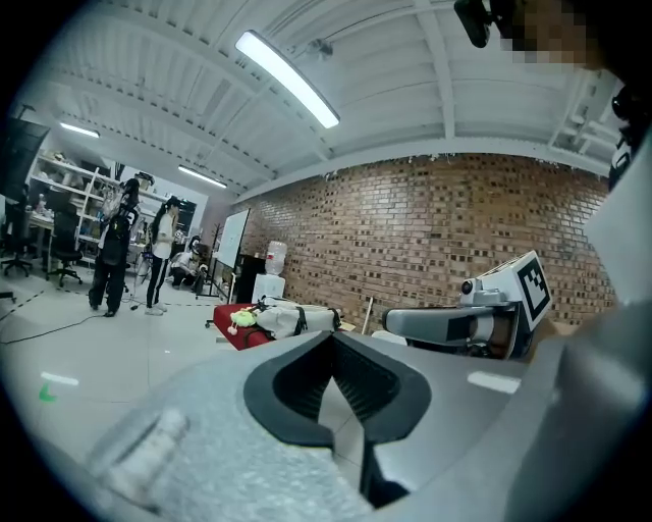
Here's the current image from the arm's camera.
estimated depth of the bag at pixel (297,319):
57 cm
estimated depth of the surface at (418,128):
138 cm
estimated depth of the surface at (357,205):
173 cm
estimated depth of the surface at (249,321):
62 cm
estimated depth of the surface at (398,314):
13 cm
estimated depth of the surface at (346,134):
179 cm
